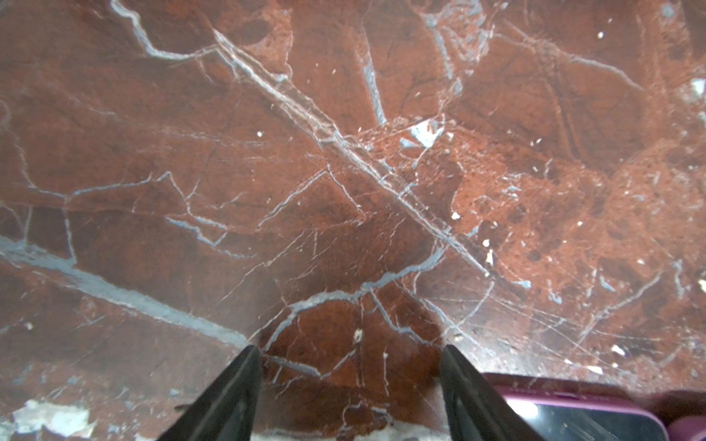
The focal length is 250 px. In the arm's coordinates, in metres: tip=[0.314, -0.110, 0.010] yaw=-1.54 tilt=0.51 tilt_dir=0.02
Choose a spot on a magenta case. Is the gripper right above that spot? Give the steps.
Magenta case: pixel (572, 416)
Where the gripper would land: (351, 355)
Gap right in the image: about 0.081 m
Gap up in the image: about -0.019 m
Image right, in the arm's axes = (cos(yaw), sin(yaw)) = (cos(-1.54), sin(-1.54)) = (0.031, -1.000)
Image up, in the arm's axes = (-sin(yaw), cos(yaw)) = (1.000, 0.031)
Move = gap right * image right + gap up * image up = 0.081 * (0.031, -1.000) + (-0.019) * (1.000, 0.031) = (-0.016, -0.082) m
New position = tip + move = (0.314, -0.110) + (-0.016, -0.082) = (0.298, -0.192) m
Distance to move = sqrt((-0.016)^2 + (-0.082)^2) = 0.084 m
Lined up (within 0.02 m)? 0.084 >= 0.02, so no
